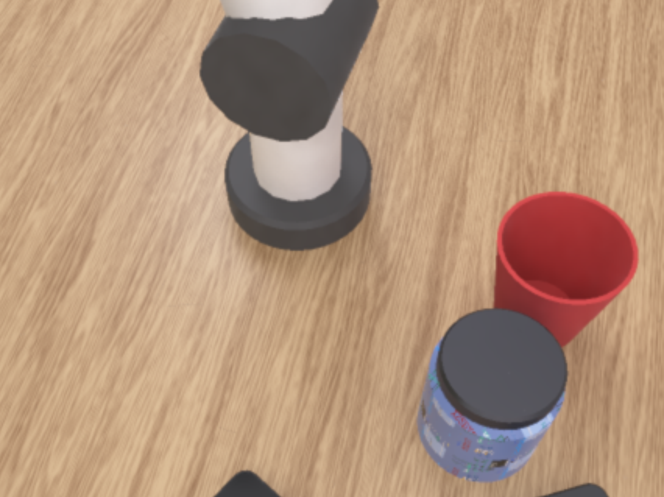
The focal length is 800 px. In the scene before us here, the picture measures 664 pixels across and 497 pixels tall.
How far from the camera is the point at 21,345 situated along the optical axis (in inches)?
22.11

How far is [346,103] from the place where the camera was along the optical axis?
27.34 inches

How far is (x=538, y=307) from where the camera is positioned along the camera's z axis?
50.0 cm

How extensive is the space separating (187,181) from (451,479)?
310 mm

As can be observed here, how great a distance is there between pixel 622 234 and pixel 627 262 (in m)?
0.019

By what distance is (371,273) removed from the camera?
23.52 inches

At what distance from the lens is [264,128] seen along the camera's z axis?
1.678 ft

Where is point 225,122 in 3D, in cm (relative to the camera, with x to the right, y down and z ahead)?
(-9.2, -10.8, 68.3)

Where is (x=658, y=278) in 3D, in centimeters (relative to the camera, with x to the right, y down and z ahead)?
(23.4, 2.2, 59.6)

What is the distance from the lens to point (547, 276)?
58.5 cm

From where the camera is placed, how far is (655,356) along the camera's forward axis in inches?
22.10

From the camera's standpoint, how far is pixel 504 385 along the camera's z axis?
440 millimetres

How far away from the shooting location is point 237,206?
0.593 meters

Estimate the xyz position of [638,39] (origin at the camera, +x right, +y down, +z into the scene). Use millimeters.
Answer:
(269, -184, 736)
